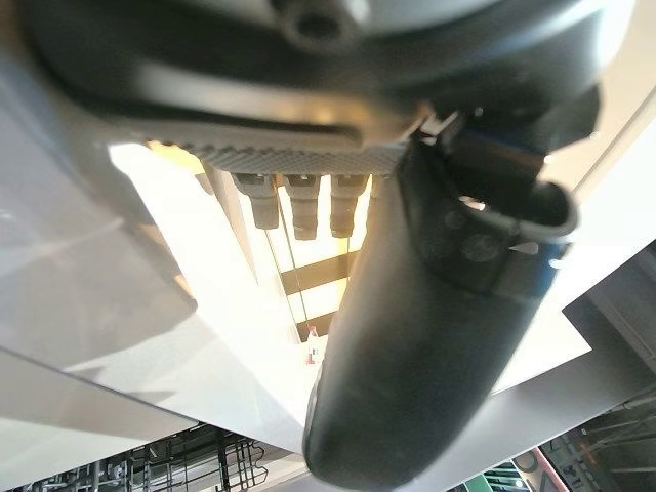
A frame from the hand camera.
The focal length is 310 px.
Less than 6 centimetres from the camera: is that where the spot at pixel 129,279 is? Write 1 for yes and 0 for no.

0

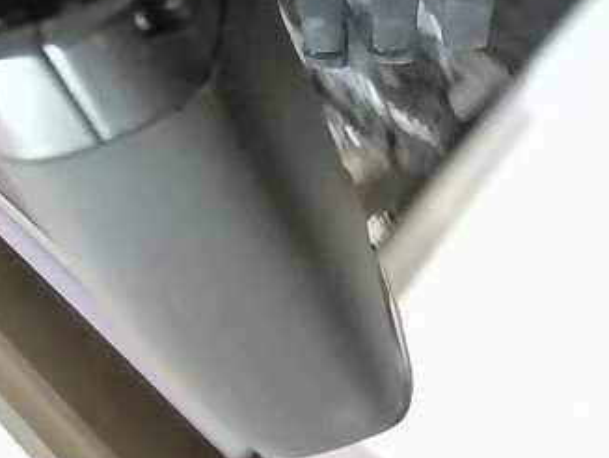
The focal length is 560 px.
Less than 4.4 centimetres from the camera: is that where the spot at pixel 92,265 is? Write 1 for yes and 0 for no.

0

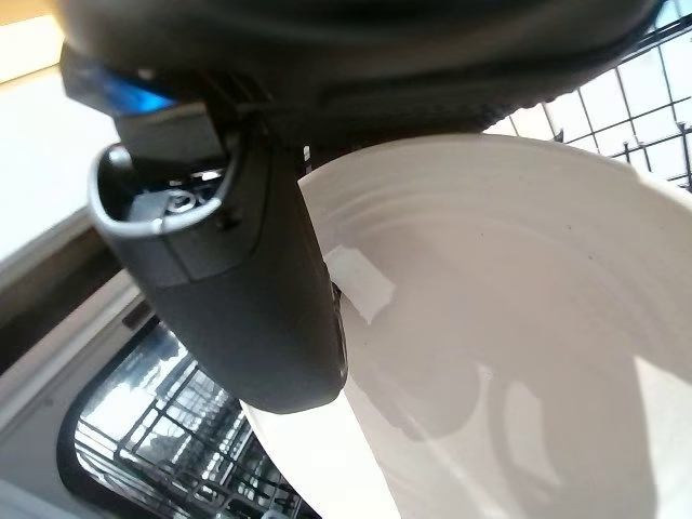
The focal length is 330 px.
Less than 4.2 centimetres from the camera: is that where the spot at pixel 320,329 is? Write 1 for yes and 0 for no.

0

